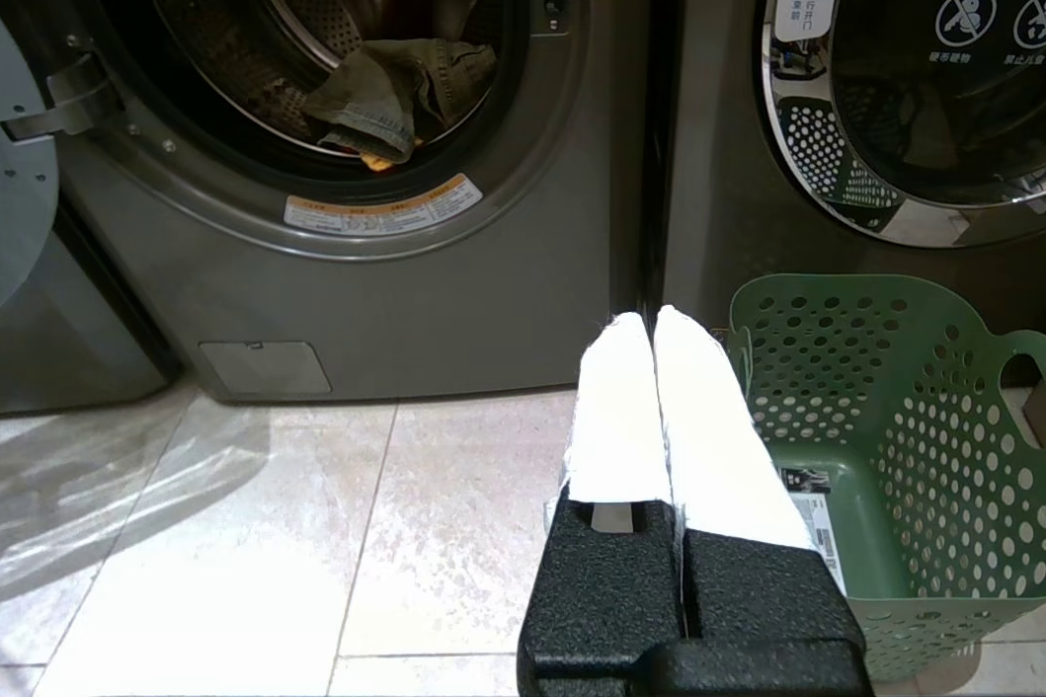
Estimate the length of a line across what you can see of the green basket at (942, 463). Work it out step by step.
Real size: about 37.6 cm
Edges: (853, 276), (1016, 616)
Size in pixels = sqrt((1016 - 853)^2 + (616 - 276)^2) = 377 px
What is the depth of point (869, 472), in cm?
88.5
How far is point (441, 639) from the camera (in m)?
0.76
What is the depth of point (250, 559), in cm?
83.1
